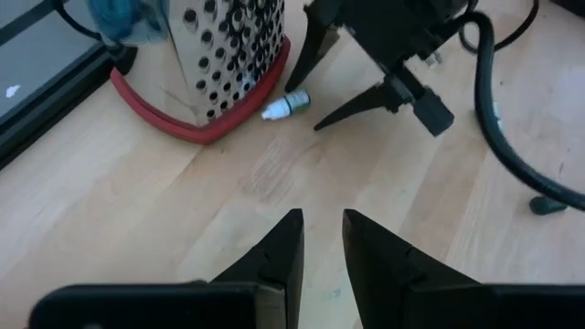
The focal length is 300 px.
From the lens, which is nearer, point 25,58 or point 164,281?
point 164,281

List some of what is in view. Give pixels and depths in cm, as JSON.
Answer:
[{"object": "bottle", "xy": [285, 104], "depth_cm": 28.3}]

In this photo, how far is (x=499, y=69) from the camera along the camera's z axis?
1.165 feet

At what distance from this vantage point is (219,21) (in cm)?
17.2

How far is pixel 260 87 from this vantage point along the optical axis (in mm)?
271

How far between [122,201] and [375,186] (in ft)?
0.722

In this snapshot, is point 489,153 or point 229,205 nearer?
point 229,205

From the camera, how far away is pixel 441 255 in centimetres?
26.4

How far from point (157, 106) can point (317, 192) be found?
0.497 feet

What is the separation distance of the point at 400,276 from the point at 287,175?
211 millimetres

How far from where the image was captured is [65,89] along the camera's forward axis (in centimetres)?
24.9

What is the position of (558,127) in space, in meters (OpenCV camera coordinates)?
(0.303, -0.046, 0.337)

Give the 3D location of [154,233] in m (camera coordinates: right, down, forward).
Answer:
(-0.114, 0.053, 0.237)

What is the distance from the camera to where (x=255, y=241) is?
9.70 inches

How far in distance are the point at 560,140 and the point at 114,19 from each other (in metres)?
0.437

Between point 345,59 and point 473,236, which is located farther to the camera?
point 345,59

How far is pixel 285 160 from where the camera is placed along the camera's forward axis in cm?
27.5

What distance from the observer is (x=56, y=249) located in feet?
0.733
